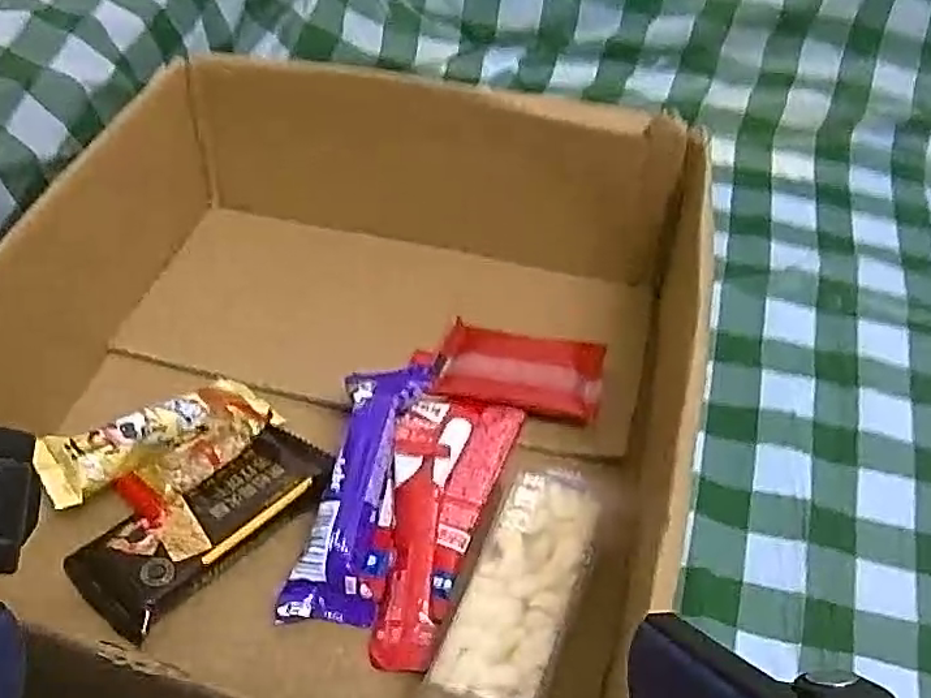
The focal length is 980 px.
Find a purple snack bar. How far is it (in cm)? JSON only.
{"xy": [324, 587], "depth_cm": 37.3}
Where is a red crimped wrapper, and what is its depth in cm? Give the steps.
Pixel: (548, 376)
Edges: (441, 359), (600, 385)
Size in pixels = √((600 - 441)² + (385 - 359)²) = 161 px
Actual size ≈ 7.6 cm
Distance from the camera = focal length · actual size / size in pixels = 980 · 7.6 / 161 = 46.3 cm
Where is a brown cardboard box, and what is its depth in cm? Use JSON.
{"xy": [281, 229], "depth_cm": 56.0}
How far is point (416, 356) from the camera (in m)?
0.475
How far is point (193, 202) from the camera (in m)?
0.551
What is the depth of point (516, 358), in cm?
44.9
